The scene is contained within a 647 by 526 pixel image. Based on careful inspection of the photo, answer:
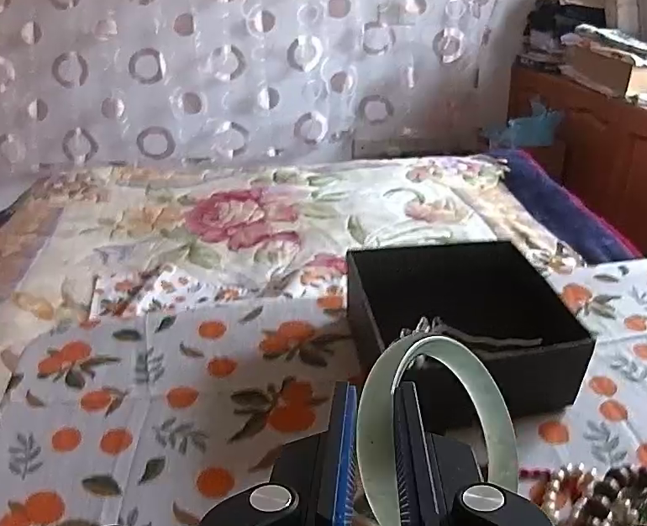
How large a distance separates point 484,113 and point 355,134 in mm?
609

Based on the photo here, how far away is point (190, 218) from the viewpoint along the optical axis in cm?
118.3

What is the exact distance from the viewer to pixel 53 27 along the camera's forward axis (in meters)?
1.701

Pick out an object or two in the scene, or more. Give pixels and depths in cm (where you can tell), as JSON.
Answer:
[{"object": "floral quilt", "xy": [243, 219], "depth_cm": 117.4}, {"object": "pale green jade bangle", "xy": [482, 400]}, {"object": "black open box", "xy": [465, 320]}]

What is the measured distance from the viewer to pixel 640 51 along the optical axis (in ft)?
4.834

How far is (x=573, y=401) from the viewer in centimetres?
29.0

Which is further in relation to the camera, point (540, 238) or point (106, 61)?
point (106, 61)

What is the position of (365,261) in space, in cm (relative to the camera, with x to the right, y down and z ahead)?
(3.0, -0.1, 36.0)

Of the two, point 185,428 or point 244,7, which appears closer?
point 185,428

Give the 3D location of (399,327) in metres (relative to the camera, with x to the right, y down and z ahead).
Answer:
(0.056, 0.048, 0.378)

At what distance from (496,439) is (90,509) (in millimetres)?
220

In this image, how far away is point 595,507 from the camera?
21.8cm

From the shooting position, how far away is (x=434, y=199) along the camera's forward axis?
1269mm

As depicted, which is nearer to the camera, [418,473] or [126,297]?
[418,473]

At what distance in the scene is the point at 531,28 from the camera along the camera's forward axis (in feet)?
6.727

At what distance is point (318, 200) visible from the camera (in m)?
1.254

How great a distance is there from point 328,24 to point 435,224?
3.999 ft

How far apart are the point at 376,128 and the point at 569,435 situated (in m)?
2.042
